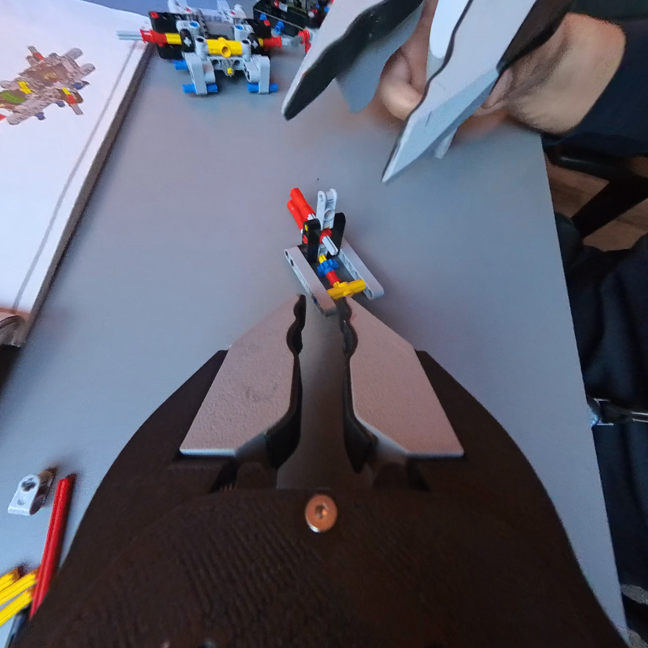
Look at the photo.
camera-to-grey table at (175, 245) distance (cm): 16.5
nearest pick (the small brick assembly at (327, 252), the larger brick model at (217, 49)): small brick assembly
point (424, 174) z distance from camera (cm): 22.5
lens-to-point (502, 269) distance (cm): 20.7
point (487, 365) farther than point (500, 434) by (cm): 11.0
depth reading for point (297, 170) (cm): 20.1
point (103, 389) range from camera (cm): 13.4
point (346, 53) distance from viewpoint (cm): 14.2
